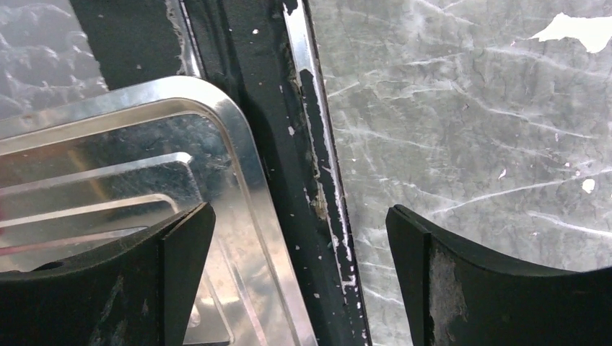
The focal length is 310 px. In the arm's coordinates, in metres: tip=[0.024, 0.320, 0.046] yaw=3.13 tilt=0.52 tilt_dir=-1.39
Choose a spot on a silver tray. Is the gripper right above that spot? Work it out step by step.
Silver tray: pixel (115, 158)
Spot straight below the gripper: (310, 178)
Gap right in the picture ≈ -0.117 m
Gap up in the picture ≈ 0.012 m
Picture right, in the arm's axes = (cos(yaw), sin(yaw)) = (cos(3.13), sin(3.13)) = (-1.000, 0.012)
Picture up, in the arm's axes = (-sin(yaw), cos(yaw)) = (-0.012, -1.000)
Move = gap right * picture right + gap up * picture up = -0.117 * (-1.000, 0.012) + 0.012 * (-0.012, -1.000) = (0.117, -0.013) m
Target = tip + move = (0.024, 0.320) + (0.117, -0.013) = (0.141, 0.307) m
Length of the move = sqrt(0.117^2 + (-0.013)^2) = 0.118 m
Lined up (within 0.02 m)? 0.118 >= 0.02, so no
